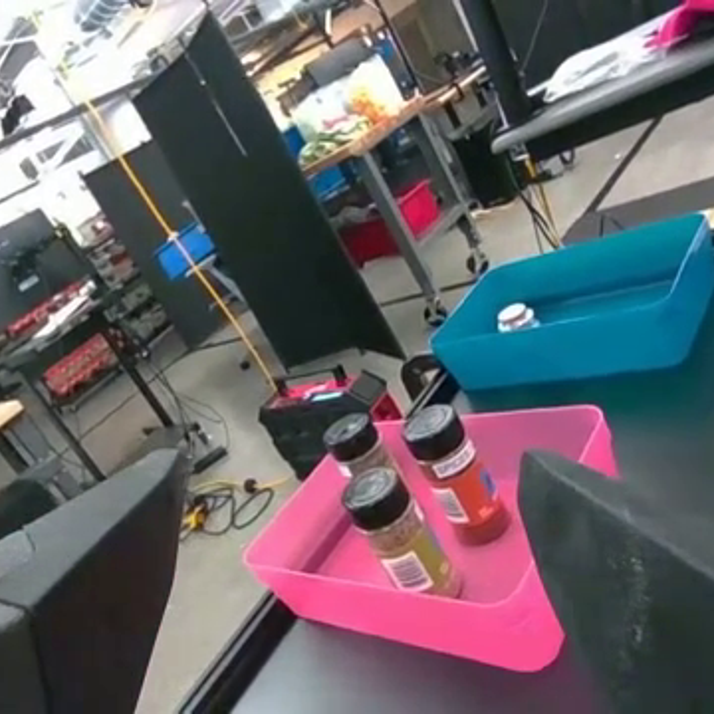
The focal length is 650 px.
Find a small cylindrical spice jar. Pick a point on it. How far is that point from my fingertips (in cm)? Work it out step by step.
Where the fingertips would meet: at (355, 475), depth ≈ 11.0 cm
Small cylindrical spice jar: at (379, 504), depth ≈ 42.7 cm
Ahead = object depth - fingertip depth = 42.7 - 11.0 = 31.7 cm
Right of the fingertips ≈ 4.6 cm
Down from the fingertips ≈ 7.5 cm
Straight-line distance = √(ahead² + right² + down²) = √(31.7² + 4.6² + 7.5²) = 32.9 cm
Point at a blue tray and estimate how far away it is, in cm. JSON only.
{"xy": [617, 290], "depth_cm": 71.4}
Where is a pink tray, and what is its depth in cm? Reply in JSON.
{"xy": [322, 556], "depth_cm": 57.9}
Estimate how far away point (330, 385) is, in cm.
224.5
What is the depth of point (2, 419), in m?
2.68
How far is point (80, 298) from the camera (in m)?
3.22
